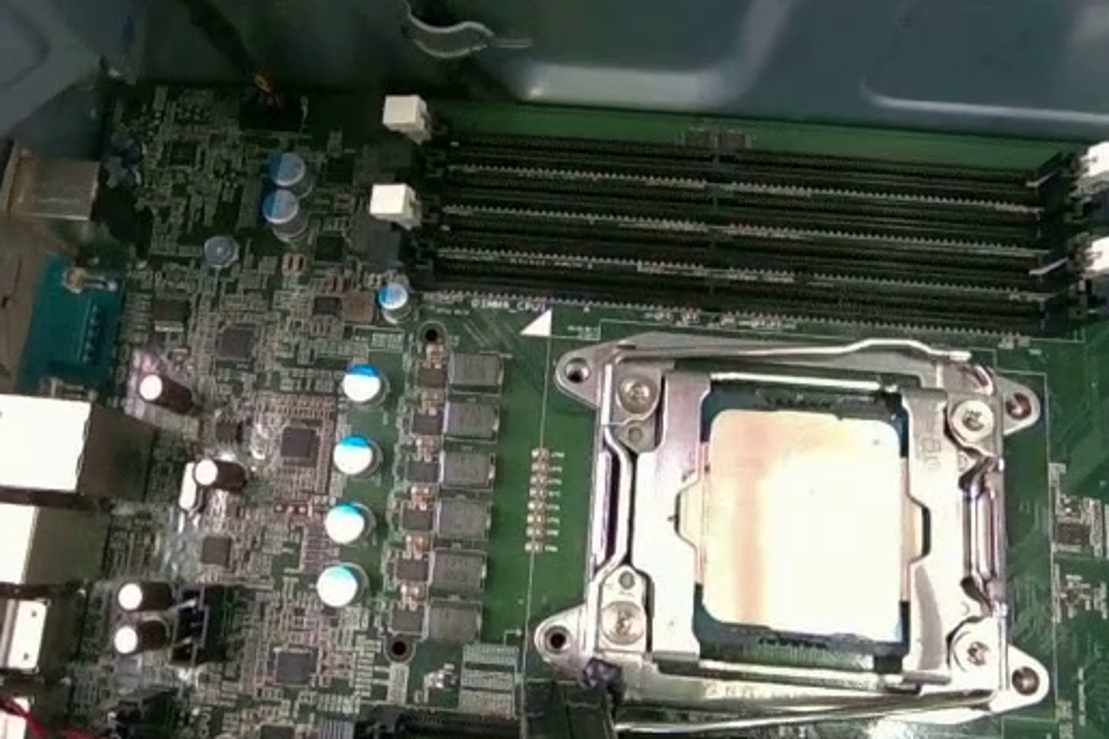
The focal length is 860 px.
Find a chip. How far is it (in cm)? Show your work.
Position in the image: (468, 371)
Endpoints: (448, 371), (502, 371)
Size in the image = 502 - 448 = 54 px
Physical size ≈ 1.1 cm
Depth = focal length * physical size / size in the image = 860 * 1.1 / 54 = 17.5 cm
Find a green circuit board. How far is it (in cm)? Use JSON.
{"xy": [259, 332], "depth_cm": 19.0}
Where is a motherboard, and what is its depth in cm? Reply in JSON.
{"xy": [412, 332], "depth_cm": 18.9}
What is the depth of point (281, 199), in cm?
18.7
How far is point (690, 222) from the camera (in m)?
0.191
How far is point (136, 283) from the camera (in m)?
0.193
